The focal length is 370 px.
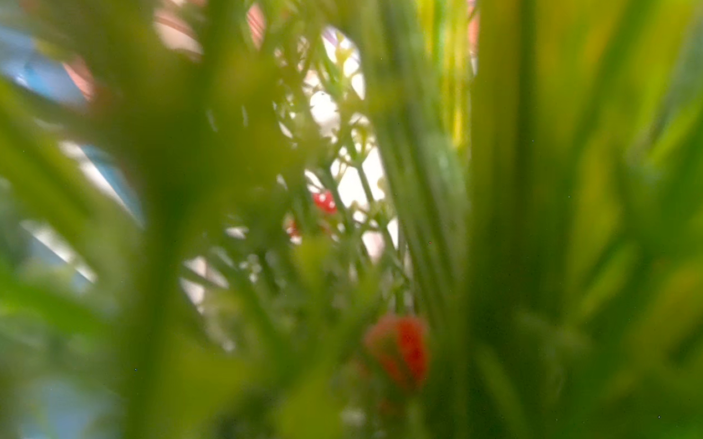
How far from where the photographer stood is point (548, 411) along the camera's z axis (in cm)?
4.4

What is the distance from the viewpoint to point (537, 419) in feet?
0.15

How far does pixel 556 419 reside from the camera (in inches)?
1.73

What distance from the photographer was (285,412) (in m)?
0.05
